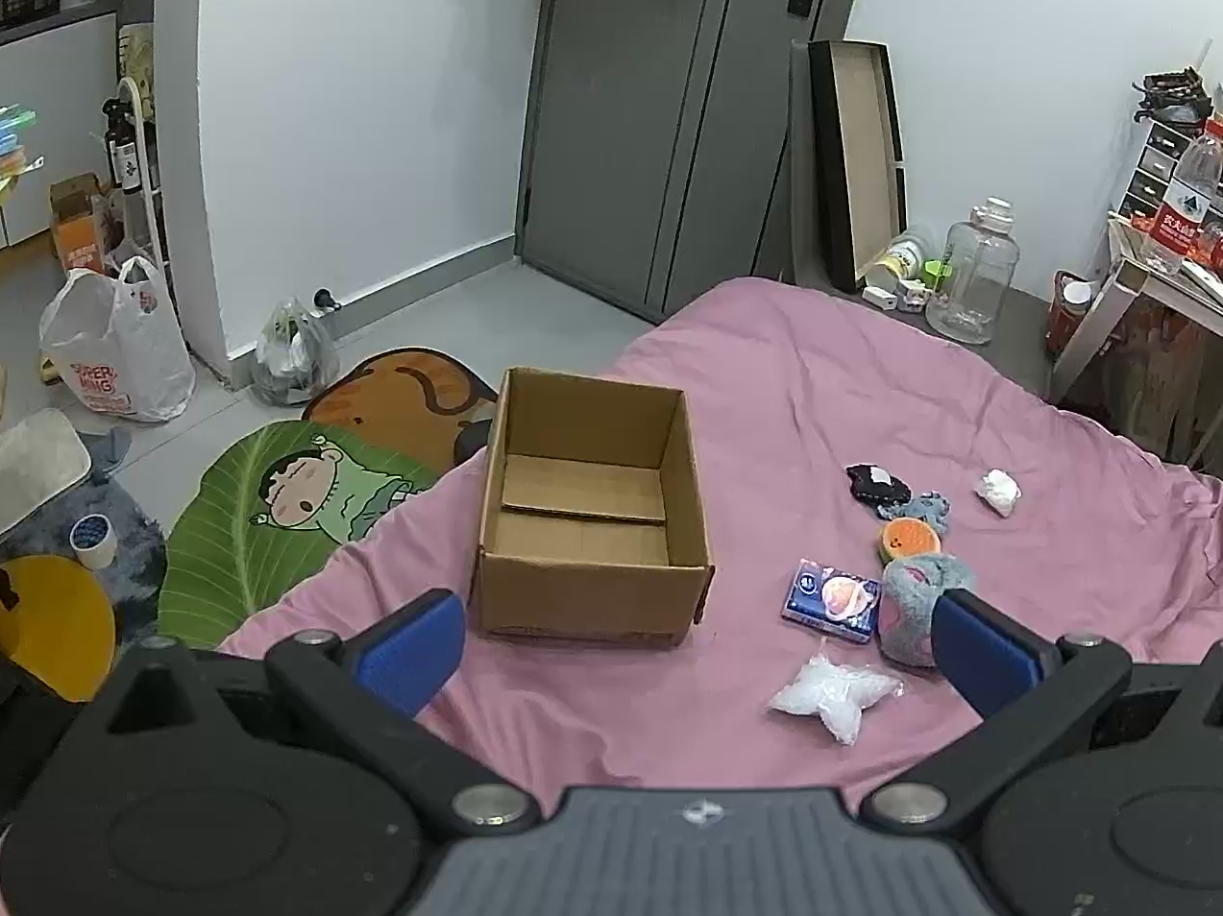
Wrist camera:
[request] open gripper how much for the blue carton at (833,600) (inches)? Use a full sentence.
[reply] The estimated width of the blue carton at (833,600) is 2.8in.
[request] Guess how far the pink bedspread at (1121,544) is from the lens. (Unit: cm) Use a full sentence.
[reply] The camera sees the pink bedspread at (1121,544) at a depth of 67.2cm.
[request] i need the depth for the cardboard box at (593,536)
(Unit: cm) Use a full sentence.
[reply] The cardboard box at (593,536) is at a depth of 57.3cm.
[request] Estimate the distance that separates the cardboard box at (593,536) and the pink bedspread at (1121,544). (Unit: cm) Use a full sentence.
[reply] The real-world distance between the cardboard box at (593,536) and the pink bedspread at (1121,544) is approximately 55.4cm.
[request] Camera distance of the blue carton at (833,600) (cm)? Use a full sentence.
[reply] The blue carton at (833,600) has a depth from the camera of 54.2cm.
